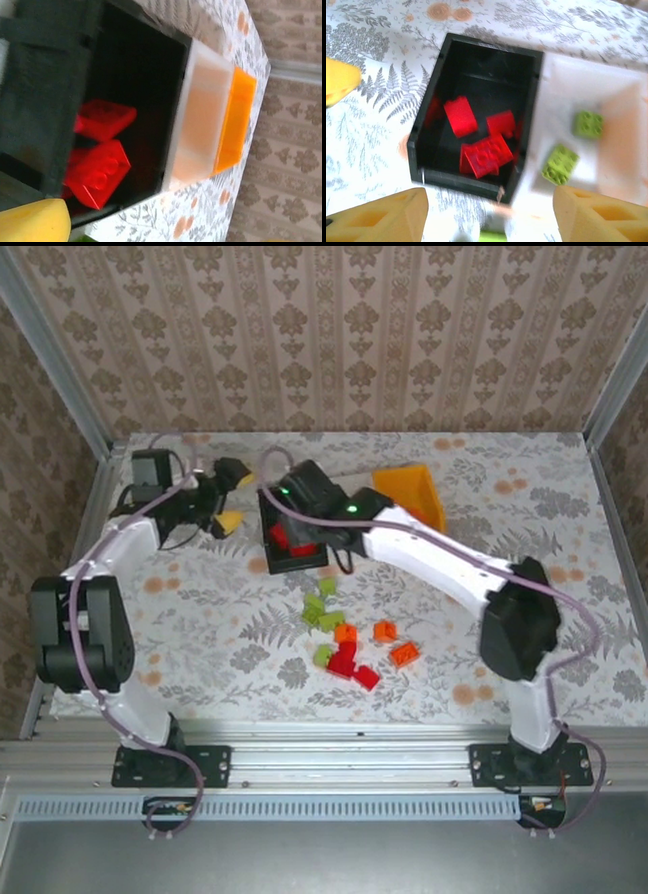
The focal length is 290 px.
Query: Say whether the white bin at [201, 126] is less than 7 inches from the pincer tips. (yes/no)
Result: No
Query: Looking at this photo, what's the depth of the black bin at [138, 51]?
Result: 10.5 inches
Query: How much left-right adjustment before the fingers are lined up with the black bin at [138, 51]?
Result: 2.3 inches left
